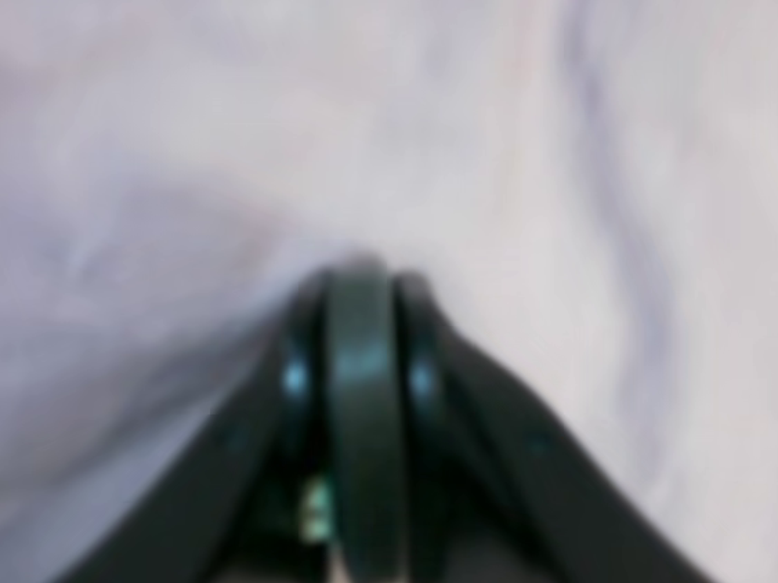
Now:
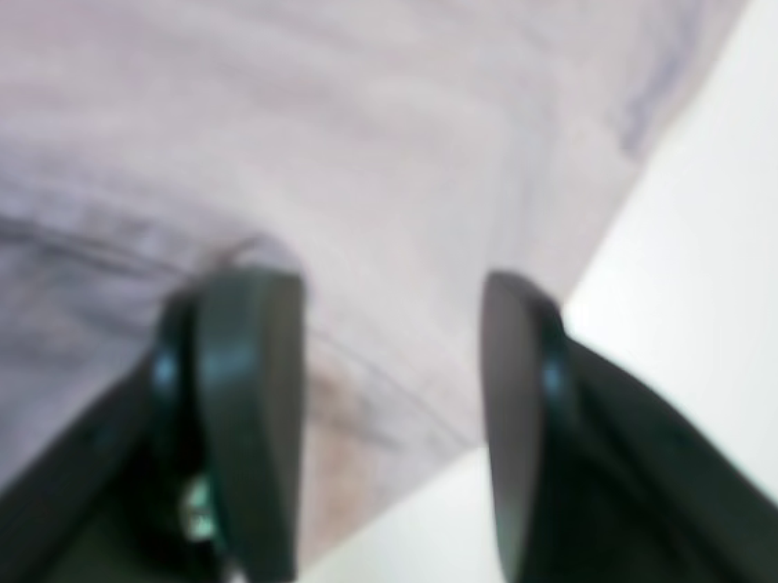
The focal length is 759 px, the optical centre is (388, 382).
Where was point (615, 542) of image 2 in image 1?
on the gripper
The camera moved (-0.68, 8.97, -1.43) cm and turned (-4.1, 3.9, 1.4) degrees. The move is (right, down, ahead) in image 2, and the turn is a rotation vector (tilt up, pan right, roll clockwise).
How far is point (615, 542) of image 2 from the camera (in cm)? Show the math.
In image 1: it moves with the camera, so can't triangulate
Depth ~ 8.1 cm
